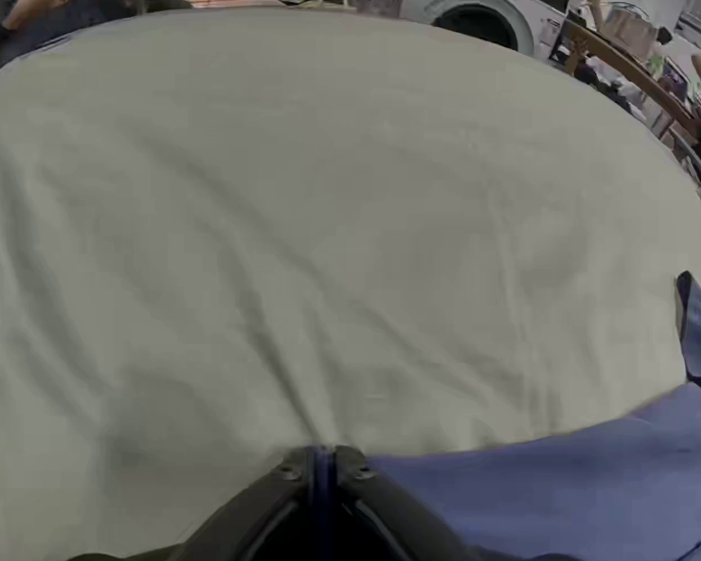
Question: how far away is the spot at pixel (313,308) from the camera in this shot
A rough figure will do.
Answer: 0.12m.

Question: how far away is the spot at pixel (514,176) from the camera in this shot
A rough figure will do.
Answer: 0.21m.

Question: how far away is the spot at pixel (336,274) from the camera in this shot
A rough figure will do.
Answer: 0.13m.

Question: how far away is the spot at pixel (402,164) from the camera in this shot
A rough figure will do.
Answer: 0.19m.

Question: how far away is the spot at pixel (251,49) from the camera in this shot
A rough figure will do.
Answer: 0.30m.

Question: how far away is the spot at pixel (139,159) from the camera in this shot
A rough figure will do.
Answer: 0.16m.

Question: What depth does the camera see the spot at pixel (196,201) at? A rough figure will do.
Answer: 0.14m.

